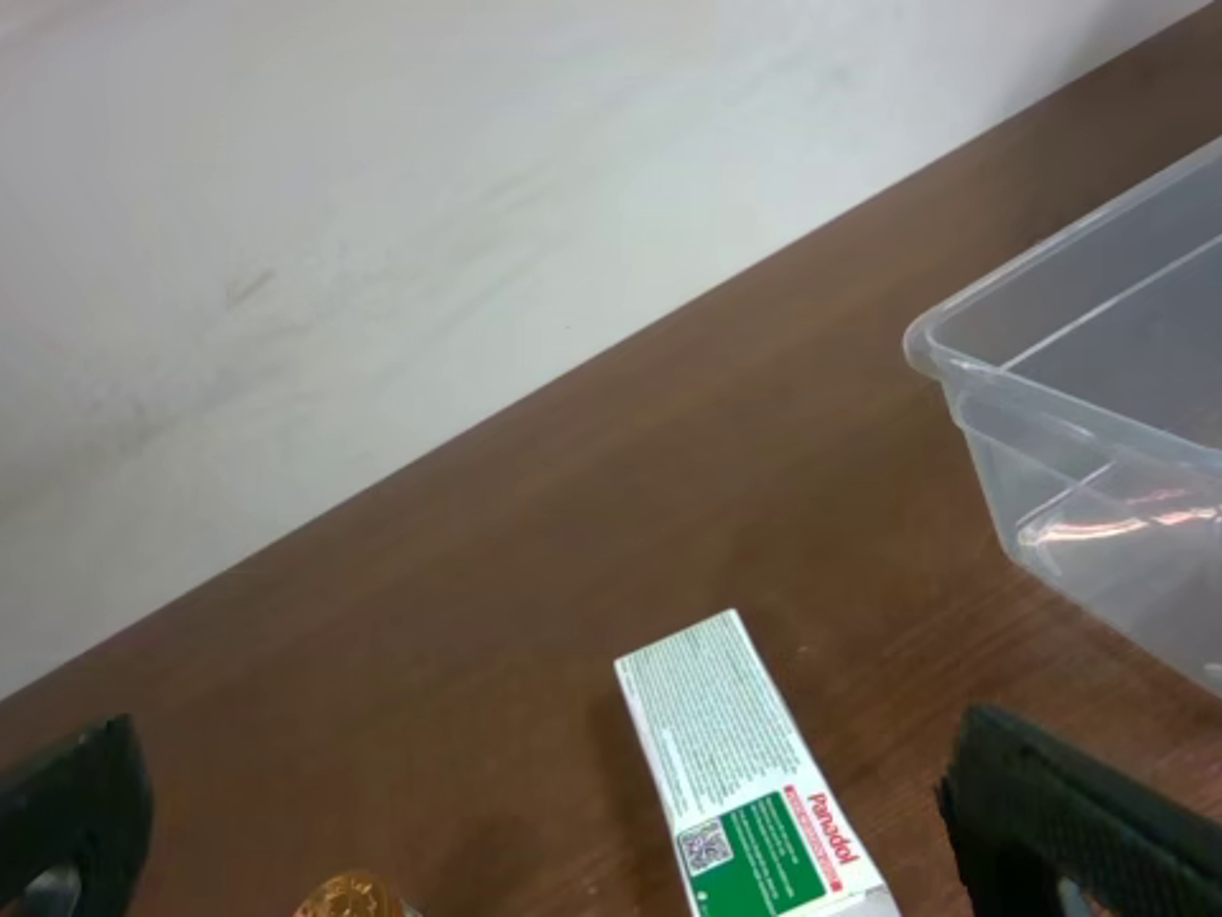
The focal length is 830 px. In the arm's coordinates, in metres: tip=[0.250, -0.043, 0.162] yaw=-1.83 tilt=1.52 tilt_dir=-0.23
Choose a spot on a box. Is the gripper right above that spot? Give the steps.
Box: at (742, 780)
Going straight down, the gripper lands: below the picture
Error right in the picture ≈ -0.005 m
Error up in the picture ≈ 0.105 m
Picture right, in the arm's axes = (cos(yaw), sin(yaw)) = (cos(-1.83), sin(-1.83)) = (-0.256, -0.967)
Picture up, in the arm's axes = (-sin(yaw), cos(yaw)) = (0.967, -0.256)
Move = error right × picture right + error up × picture up = -0.005 × (-0.256, -0.967) + 0.105 × (0.967, -0.256) = (0.103, -0.022) m
New position = tip + move = (0.250, -0.043) + (0.103, -0.022) = (0.353, -0.065) m
Length of the move = √(0.103² + (-0.022)²) = 0.105 m
Lined up (within 0.02 m)? 0.105 ≥ 0.02, so no
